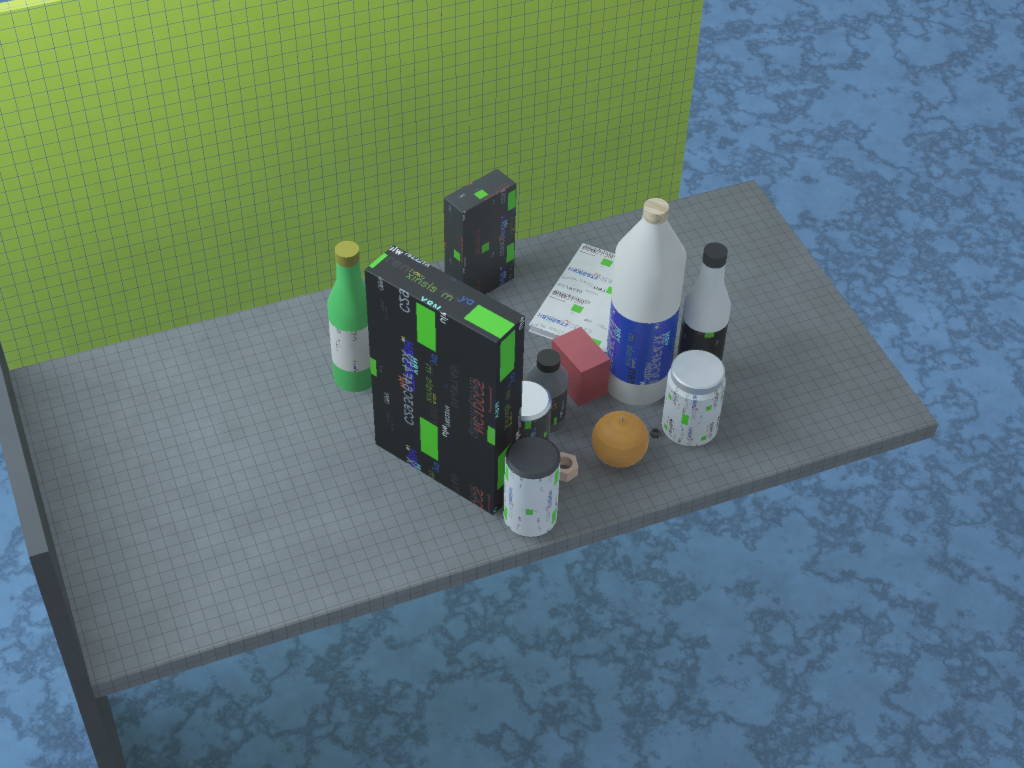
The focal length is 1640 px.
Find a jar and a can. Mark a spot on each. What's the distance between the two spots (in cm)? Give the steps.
Jar: at (693, 398), depth ≈ 205.7 cm
Can: at (531, 486), depth ≈ 194.8 cm
Difference across the image ≈ 22.9 cm
Depth difference = 205.7 - 194.8 = 10.9 cm
Distance = sqrt(difference across the image^2 + depth difference^2) = sqrt(22.9^2 + 10.9^2) = 25.4 cm
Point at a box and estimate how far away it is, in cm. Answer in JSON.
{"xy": [481, 232], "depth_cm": 221.5}
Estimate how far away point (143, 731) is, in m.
2.778
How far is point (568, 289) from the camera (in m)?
2.302
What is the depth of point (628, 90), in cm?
259.2
